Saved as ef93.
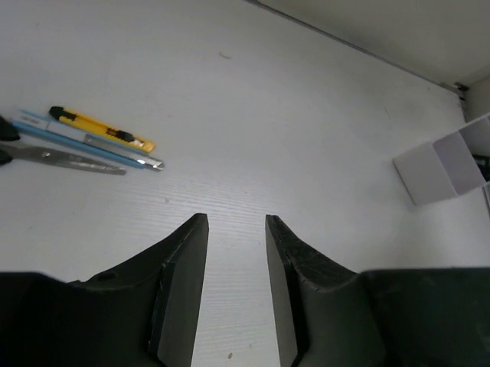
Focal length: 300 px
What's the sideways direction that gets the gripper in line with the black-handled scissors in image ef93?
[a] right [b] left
b
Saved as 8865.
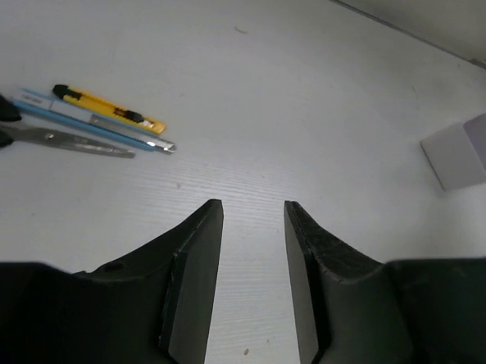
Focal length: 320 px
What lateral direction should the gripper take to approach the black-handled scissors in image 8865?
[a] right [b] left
b
